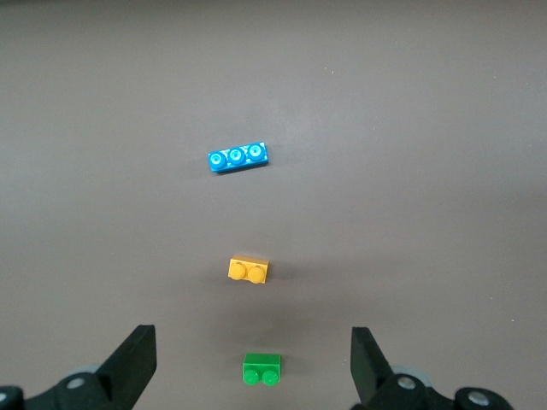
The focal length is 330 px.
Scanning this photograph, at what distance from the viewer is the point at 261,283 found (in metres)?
0.539

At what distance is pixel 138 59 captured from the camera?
570 mm

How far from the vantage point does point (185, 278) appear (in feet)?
1.939

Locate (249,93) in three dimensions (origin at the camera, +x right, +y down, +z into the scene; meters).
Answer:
(-0.045, -0.198, 0.568)

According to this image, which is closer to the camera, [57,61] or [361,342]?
[361,342]

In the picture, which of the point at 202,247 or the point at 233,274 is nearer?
the point at 233,274

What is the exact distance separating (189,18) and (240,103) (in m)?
0.170

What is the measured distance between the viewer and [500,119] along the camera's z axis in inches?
22.00

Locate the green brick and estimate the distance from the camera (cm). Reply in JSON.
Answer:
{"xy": [261, 368], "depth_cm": 55.3}

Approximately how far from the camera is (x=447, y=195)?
569mm

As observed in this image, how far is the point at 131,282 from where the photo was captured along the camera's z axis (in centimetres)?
59.4

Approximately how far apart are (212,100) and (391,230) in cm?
38.3

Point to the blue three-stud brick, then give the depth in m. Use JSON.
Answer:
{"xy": [239, 157], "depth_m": 0.534}

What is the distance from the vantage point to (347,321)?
588mm

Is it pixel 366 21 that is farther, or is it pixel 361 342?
pixel 366 21

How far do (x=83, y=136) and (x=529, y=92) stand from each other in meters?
0.772

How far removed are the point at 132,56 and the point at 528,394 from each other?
91.5cm

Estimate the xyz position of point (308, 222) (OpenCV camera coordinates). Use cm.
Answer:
(5.6, 2.4, 57.9)

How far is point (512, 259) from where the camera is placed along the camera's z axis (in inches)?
22.53
